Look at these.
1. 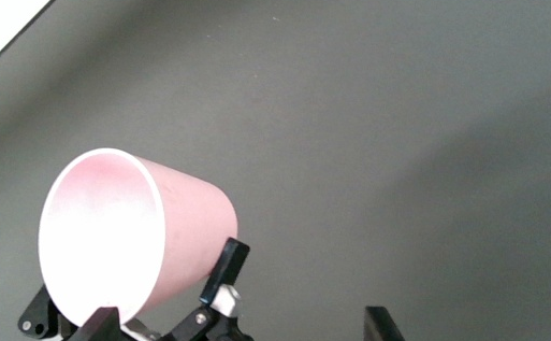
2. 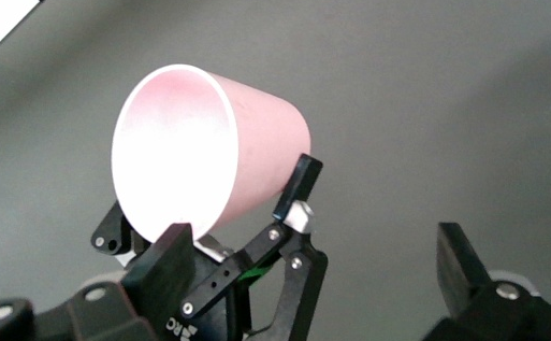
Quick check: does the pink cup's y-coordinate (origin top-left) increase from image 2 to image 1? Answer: yes
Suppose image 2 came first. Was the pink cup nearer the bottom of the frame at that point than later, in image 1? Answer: no
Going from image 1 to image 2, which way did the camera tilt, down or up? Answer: down
